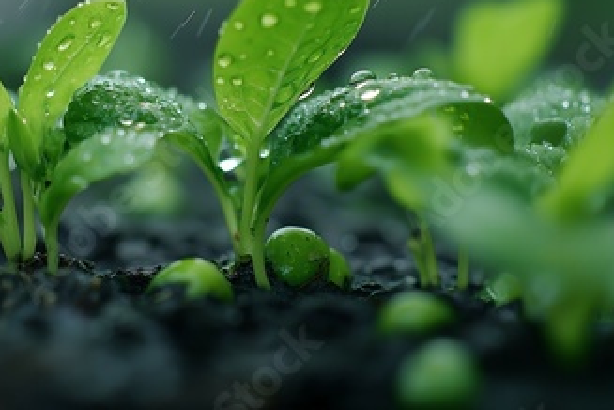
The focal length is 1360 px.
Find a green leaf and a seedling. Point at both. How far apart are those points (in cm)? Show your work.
Green leaf: pixel (374, 115), depth ~ 18.3 cm
Seedling: pixel (278, 96), depth ~ 19.6 cm
Offset in the image plane ~ 1.2 cm
Depth offset = 19.6 - 18.3 = 1.3 cm
Straight-line distance = sqrt(offset in the image plane**2 + depth offset**2) = sqrt(1.2**2 + 1.3**2) = 1.8 cm
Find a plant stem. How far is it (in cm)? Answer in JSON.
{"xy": [250, 213], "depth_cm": 20.2}
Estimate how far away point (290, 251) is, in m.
0.203
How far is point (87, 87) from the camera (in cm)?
20.0
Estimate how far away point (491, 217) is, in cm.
15.4
